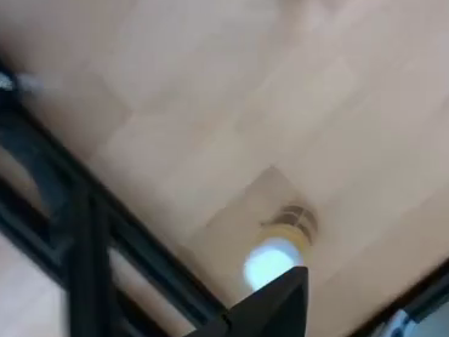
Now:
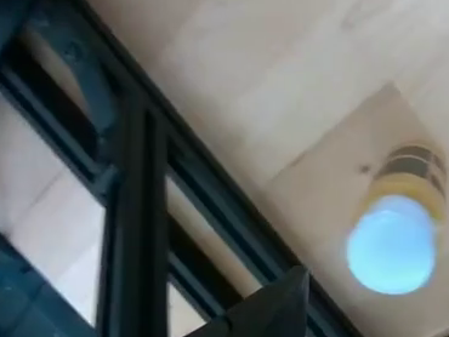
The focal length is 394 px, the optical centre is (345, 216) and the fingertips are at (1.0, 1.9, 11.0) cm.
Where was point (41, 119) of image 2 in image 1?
out of view
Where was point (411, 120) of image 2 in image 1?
[290, 188]
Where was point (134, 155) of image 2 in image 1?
[84, 232]
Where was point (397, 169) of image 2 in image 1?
[278, 221]
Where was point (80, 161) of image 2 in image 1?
[30, 241]
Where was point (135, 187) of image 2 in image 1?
[86, 257]
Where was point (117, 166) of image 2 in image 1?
[69, 242]
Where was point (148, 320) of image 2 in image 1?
out of view
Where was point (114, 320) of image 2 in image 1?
out of view
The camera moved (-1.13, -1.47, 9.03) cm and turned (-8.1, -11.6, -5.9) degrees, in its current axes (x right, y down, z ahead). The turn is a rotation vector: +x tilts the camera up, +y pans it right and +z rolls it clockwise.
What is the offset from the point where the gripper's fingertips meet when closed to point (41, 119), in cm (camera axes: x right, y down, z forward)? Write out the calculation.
Match in image 1: out of view, so can't triangulate
Depth by eye ≈ 22.8 cm
Right of the camera ≈ -17.8 cm
Down from the camera ≈ -5.7 cm
From the fingertips = (right, down, depth) − fingertips = (-17.8, -5.7, 22.8) − (1.0, 1.9, 11.0) = (-18.8, -7.6, 11.8) cm
Between the fingers? no
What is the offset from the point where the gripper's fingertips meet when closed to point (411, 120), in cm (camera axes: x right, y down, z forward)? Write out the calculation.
Match in image 1: (290, 188)
Lens distortion: small
With the camera's turn undone = (290, 188) rotated by (8.1, 11.6, 5.9) degrees = (376, 130)
Disparity in x = 376 − 411 = -35 px
Pixels from centre = 376 − 345 = 31 px
Depth = (focal length × move right − pixels from centre × move ahead) / disparity = (394 × (-1.13) − 31 × 9.03) / (-35) = (-445.22 − 279.93) / (-35) = -725.15 / (-35) = 20.7 cm
Right of the camera = (x − centre x) × depth / focal length = (411 − 345) × 20.7 / 394 = 3.5 cm
Down from the camera = (y − centre y) × depth / focal length = (120 − 216) × 20.7 / 394 = -5.0 cm
From the fingertips = (right, down, depth) − fingertips = (3.5, -5.0, 20.7) − (1.0, 1.9, 11.0) = (2.5, -6.9, 9.7) cm
Between the fingers? no
